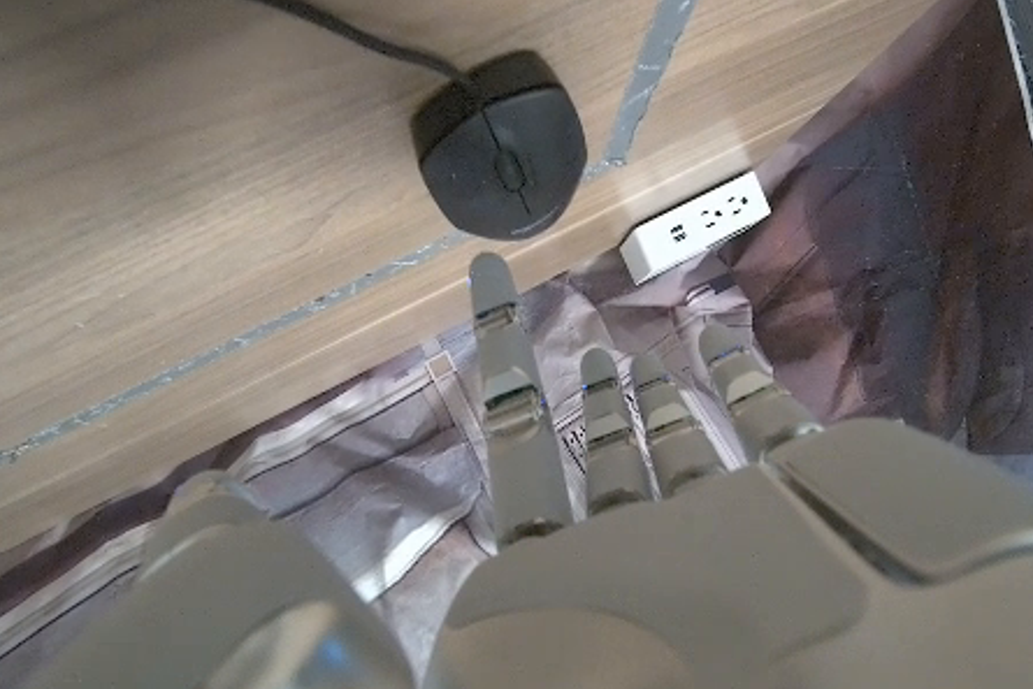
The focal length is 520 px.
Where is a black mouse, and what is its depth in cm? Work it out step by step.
Position in the image: (497, 128)
Edge pixels: (435, 196), (574, 108)
Apparent size = sqrt((574 - 435)^2 + (196 - 108)^2) = 165 px
Real size: about 5.3 cm
Distance from the camera = focal length * real size / apparent size = 520 * 5.3 / 165 = 16.7 cm
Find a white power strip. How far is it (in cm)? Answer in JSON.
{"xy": [672, 237], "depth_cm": 50.4}
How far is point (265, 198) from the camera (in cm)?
16.7
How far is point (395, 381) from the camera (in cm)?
56.1
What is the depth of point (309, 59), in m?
0.12
